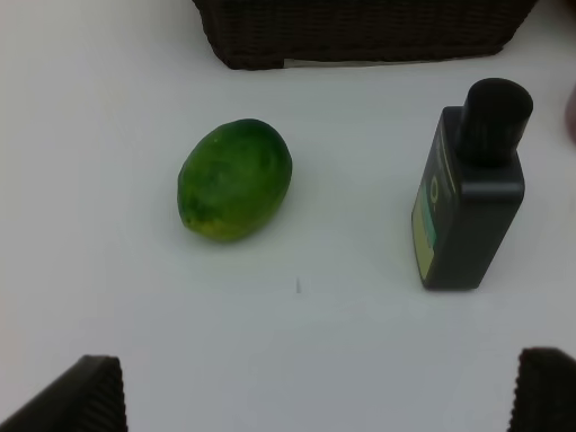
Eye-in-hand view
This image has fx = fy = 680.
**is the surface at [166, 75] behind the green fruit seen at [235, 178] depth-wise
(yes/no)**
yes

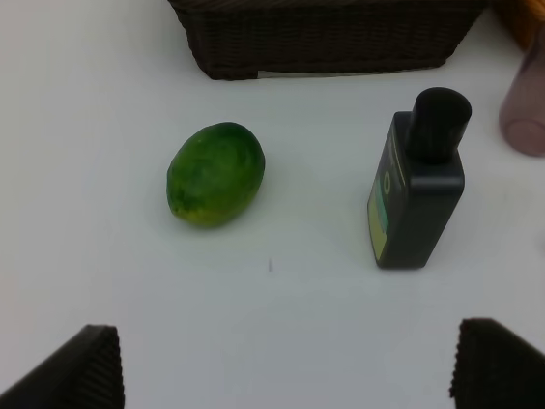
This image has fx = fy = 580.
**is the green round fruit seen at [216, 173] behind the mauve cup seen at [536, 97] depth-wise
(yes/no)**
no

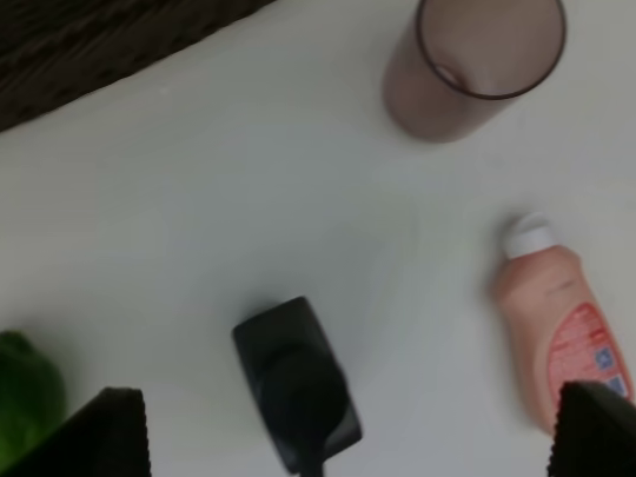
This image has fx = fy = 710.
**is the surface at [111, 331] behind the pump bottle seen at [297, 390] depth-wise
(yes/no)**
yes

